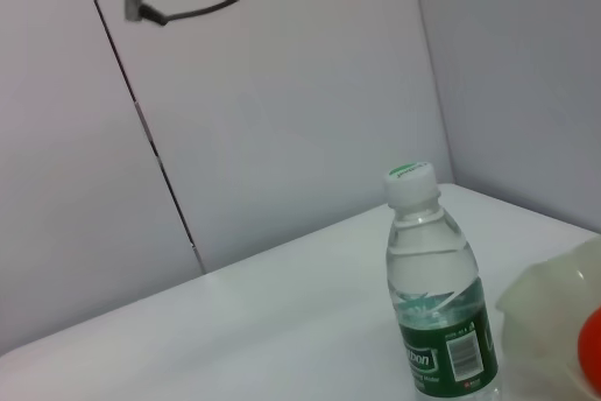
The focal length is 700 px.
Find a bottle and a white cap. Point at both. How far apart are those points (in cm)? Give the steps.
Bottle: at (432, 267), depth ~ 43.7 cm
White cap: at (411, 185), depth ~ 42.3 cm
Difference in the image plane ~ 5.1 cm
Depth difference = 43.7 - 42.3 = 1.4 cm
Distance = sqrt(difference in the image plane**2 + depth difference**2) = sqrt(5.1**2 + 1.4**2) = 5.3 cm
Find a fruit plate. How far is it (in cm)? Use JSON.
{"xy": [545, 305], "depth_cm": 52.7}
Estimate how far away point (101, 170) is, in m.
0.807
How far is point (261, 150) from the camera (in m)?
0.872
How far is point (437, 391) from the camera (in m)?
0.470
